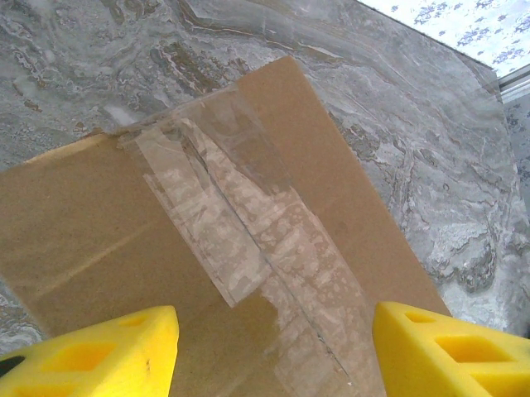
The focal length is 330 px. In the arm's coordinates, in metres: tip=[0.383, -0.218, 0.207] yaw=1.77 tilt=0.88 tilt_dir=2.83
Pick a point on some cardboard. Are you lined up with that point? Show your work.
Cardboard: at (258, 229)
Where the gripper would land if lowered vertically: (240, 317)
Error right in the image ≈ 0.005 m
Error up in the image ≈ 0.032 m
Image right, in the arm's axes = (cos(yaw), sin(yaw)) = (cos(1.77), sin(1.77)) = (-0.198, 0.980)
Image up, in the arm's axes = (-sin(yaw), cos(yaw)) = (-0.980, -0.198)
Move = error right × image right + error up × image up = 0.005 × (-0.198, 0.980) + 0.032 × (-0.980, -0.198) = (-0.032, -0.001) m
New position = tip + move = (0.383, -0.218) + (-0.032, -0.001) = (0.351, -0.219) m
Length of the move = √((-0.032)² + (-0.001)²) = 0.032 m
Lined up (within 0.02 m)? 0.032 ≥ 0.02, so no
